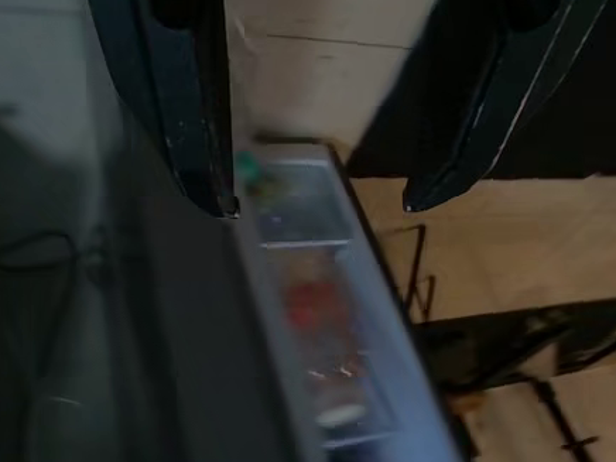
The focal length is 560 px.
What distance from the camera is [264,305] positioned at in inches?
13.76

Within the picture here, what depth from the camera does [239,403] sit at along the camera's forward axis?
303 millimetres

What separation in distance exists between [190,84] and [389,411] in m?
1.121

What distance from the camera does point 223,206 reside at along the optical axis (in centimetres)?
9.8

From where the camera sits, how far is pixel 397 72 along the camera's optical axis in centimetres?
124.5

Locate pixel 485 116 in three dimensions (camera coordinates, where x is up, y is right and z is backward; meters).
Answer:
(0.016, 0.025, -0.083)

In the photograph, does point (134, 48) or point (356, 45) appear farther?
point (356, 45)

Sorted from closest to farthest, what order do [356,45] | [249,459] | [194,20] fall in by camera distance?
[194,20], [249,459], [356,45]

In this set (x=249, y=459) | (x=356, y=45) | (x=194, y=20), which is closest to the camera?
(x=194, y=20)

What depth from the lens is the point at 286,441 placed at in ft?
0.973

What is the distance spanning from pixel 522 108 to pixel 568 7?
0.049ft

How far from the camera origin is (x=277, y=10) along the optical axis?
3.364 feet

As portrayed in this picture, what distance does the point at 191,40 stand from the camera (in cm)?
6.6

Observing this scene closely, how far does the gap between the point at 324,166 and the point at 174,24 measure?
1.236 meters

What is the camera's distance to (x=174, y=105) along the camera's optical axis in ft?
0.242

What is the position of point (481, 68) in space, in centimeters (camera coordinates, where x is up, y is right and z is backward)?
(2.1, 2.2, -7.8)

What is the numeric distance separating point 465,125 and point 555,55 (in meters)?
0.015

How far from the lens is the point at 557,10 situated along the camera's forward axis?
0.071 metres

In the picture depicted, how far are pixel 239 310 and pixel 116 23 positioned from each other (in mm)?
283

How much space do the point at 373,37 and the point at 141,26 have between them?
114.4 centimetres

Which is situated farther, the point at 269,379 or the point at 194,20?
the point at 269,379

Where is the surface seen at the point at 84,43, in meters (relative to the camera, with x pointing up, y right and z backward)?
(0.315, -0.379, -0.952)

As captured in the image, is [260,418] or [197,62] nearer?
[197,62]
